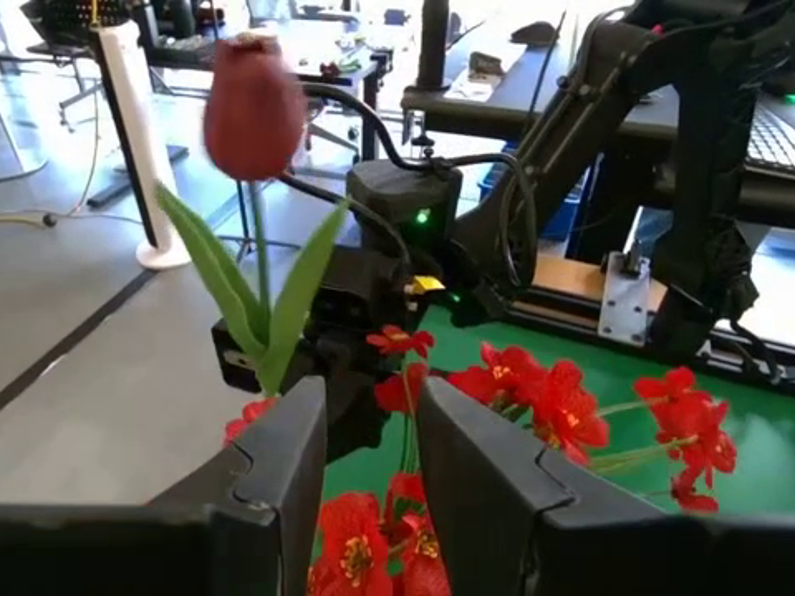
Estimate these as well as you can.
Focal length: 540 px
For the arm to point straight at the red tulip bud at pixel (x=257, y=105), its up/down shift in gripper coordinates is 5.7 centimeters up.
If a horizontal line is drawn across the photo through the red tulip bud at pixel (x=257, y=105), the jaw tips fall below it.
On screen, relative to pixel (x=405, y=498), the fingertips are higher.
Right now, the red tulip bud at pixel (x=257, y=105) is 9.9 centimeters from the gripper tips.
